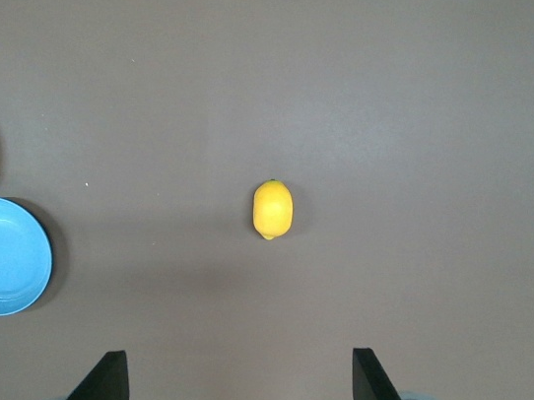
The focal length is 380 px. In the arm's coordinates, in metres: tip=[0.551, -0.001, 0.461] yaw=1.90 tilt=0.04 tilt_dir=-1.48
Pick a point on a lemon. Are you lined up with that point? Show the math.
Lemon: pixel (273, 211)
Where the gripper would land: (265, 228)
Error right in the image ≈ 0.013 m
Error up in the image ≈ 0.025 m
Image right, in the arm's axes = (cos(yaw), sin(yaw)) = (cos(1.90), sin(1.90)) = (-0.323, 0.946)
Image up, in the arm's axes = (-sin(yaw), cos(yaw)) = (-0.946, -0.323)
Move = error right × image right + error up × image up = 0.013 × (-0.323, 0.946) + 0.025 × (-0.946, -0.323) = (-0.028, 0.004) m
Target = tip + move = (0.551, -0.001) + (-0.028, 0.004) = (0.523, 0.003) m
Length of the move = √((-0.028)² + 0.004²) = 0.028 m
Lined up (within 0.02 m)? 0.028 ≥ 0.02, so no
